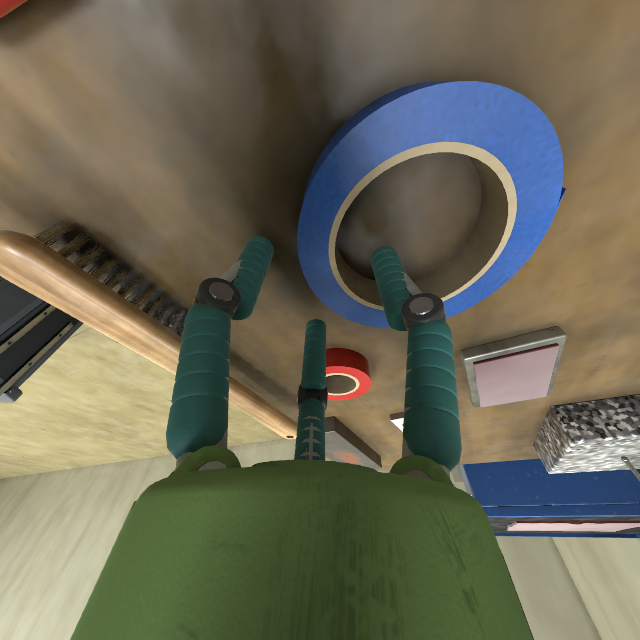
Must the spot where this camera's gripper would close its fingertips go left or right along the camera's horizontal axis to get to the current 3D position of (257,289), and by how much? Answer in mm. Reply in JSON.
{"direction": "left", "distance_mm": 25}

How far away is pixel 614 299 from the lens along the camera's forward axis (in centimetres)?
16.1

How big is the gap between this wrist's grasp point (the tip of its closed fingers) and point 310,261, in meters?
0.018

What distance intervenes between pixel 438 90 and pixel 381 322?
0.343ft

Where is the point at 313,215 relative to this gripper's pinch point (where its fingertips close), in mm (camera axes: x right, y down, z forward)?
(-3, -30, -27)

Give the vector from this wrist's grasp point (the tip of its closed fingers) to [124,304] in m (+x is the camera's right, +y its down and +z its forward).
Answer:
(-0.116, 0.006, 0.010)

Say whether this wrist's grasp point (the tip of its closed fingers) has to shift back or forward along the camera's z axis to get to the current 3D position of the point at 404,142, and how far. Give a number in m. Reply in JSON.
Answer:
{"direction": "back", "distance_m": 0.046}

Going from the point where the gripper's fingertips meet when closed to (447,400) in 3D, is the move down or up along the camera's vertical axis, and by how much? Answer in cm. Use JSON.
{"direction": "down", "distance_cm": 3.6}

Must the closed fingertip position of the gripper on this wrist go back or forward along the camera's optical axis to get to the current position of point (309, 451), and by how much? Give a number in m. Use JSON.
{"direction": "back", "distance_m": 0.028}

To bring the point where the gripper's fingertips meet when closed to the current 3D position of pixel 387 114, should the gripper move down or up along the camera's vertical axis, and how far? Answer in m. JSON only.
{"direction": "up", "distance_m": 0.053}

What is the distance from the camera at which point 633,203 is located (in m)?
0.118

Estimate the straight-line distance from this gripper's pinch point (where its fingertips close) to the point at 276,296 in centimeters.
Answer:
5.0

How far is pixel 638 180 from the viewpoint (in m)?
0.111

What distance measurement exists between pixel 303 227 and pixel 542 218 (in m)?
0.102

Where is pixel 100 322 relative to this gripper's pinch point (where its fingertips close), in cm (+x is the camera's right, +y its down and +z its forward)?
(-13.0, 1.7, 1.1)

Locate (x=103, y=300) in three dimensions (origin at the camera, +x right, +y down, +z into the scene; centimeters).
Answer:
(-12.1, -1.1, 13.1)

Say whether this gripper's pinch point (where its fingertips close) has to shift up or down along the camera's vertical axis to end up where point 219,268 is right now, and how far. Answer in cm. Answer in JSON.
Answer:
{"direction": "up", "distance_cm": 1.8}

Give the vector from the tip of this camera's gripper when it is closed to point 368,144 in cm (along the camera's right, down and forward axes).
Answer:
(1.7, -4.7, -4.5)

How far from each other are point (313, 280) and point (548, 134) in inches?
4.04

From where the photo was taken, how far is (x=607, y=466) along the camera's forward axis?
0.305 m
